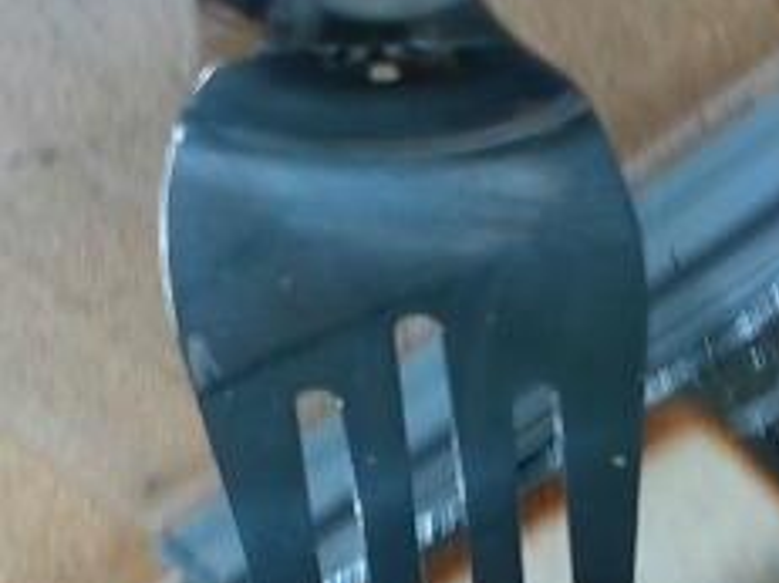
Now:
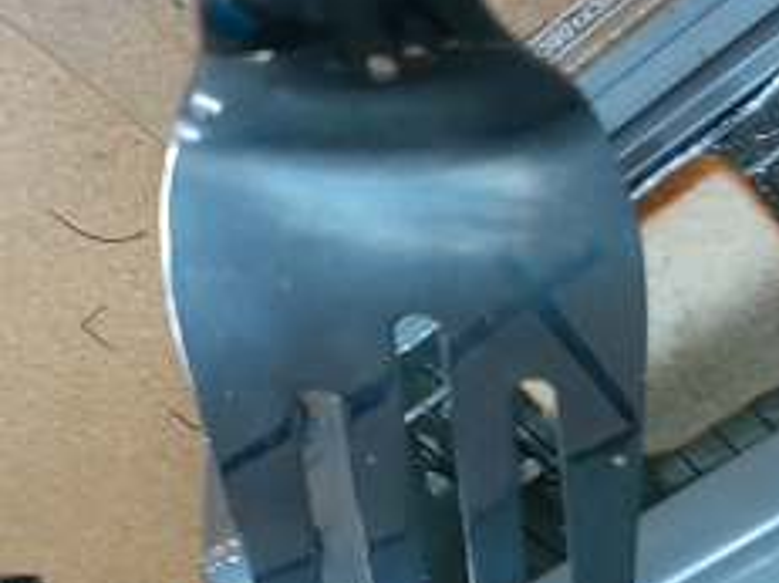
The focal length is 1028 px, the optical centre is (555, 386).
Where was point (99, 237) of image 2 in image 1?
out of view
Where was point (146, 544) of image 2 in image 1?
out of view
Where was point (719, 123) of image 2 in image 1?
[700, 345]
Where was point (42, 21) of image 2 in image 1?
out of view
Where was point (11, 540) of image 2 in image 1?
out of view
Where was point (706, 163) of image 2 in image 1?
[677, 411]
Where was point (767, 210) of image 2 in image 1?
[765, 476]
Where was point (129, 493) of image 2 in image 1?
out of view
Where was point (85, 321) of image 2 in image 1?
out of view
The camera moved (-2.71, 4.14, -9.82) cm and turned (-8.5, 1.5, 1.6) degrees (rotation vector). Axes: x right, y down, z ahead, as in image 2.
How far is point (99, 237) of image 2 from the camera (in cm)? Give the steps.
In image 1: out of view, so can't triangulate
Depth by eye ~ 46.8 cm
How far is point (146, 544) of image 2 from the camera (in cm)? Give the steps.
In image 1: out of view, so can't triangulate
Depth by eye ~ 59.7 cm
